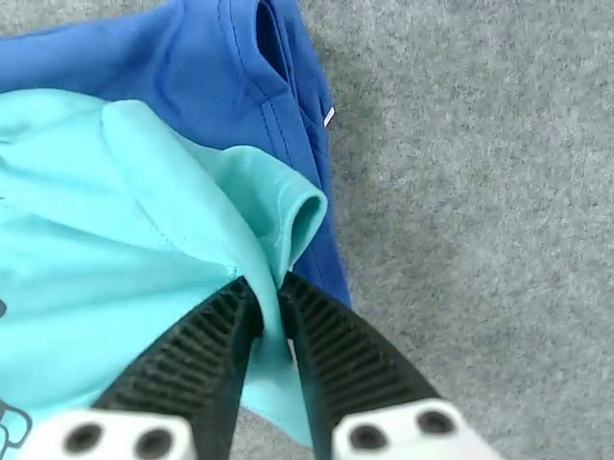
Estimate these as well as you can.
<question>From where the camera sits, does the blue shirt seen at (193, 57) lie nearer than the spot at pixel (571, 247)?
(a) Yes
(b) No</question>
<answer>a</answer>
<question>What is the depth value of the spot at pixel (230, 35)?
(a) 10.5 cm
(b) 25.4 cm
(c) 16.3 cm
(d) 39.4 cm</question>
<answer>c</answer>
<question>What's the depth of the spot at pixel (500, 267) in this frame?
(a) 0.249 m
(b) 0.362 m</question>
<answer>a</answer>
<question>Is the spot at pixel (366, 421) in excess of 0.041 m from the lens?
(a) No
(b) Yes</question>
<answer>b</answer>
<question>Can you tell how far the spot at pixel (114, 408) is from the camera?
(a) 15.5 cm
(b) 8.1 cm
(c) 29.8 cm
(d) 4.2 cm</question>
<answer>b</answer>
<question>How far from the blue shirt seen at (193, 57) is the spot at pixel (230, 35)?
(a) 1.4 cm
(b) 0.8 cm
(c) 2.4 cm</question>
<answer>c</answer>
